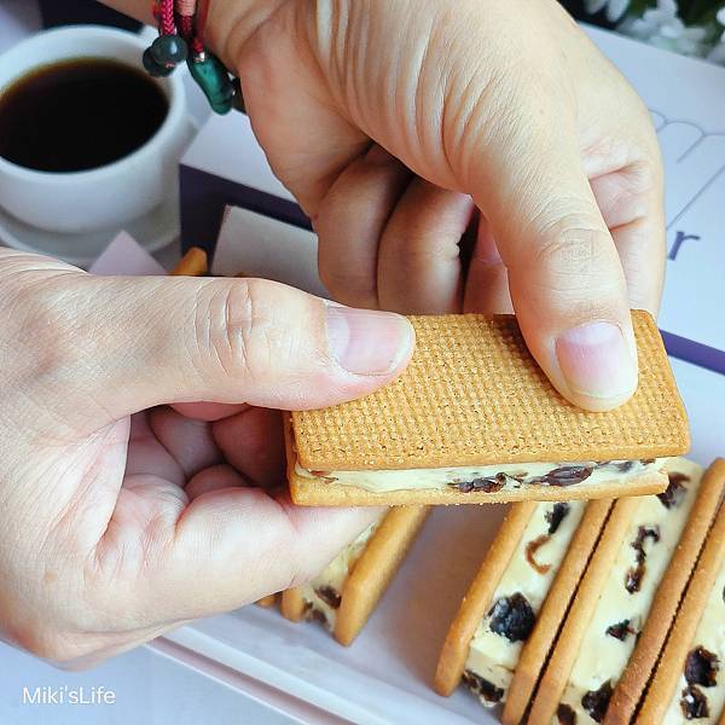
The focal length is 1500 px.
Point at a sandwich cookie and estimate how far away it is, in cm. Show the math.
Pixel: (486, 427)
Edges: (290, 441), (685, 416)
Span in pixels = sqrt((685 - 290)^2 + (441 - 416)^2) = 396 px
Physical span ≈ 7.0 cm
Depth = focal length * physical span / span in pixels = 1500 * 7.0 / 396 = 26.5 cm
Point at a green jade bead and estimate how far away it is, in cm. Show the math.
Pixel: (213, 82)
Edges: (192, 58), (230, 110)
Span in pixels = sqrt((230 - 192)^2 + (110 - 58)^2) = 64 px
Physical span ≈ 1.5 cm
Depth = focal length * physical span / span in pixels = 1500 * 1.5 / 64 = 35.2 cm
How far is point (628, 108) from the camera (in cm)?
31.6
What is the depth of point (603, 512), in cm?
32.6
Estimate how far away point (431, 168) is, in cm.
30.6
